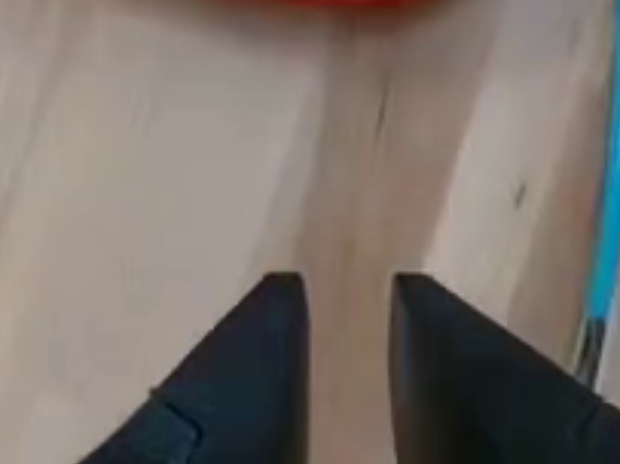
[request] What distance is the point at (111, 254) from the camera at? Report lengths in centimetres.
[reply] 26.5
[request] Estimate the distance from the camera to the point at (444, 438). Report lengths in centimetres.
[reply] 8.5
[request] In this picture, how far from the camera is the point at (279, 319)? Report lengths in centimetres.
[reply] 9.4
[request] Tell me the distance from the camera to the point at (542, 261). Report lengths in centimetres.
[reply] 26.5
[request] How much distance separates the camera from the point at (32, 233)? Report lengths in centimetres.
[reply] 26.5
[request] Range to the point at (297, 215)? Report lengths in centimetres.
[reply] 26.5
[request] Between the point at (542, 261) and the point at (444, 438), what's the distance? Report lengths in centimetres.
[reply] 18.7
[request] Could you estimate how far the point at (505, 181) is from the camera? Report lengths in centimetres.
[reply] 26.6
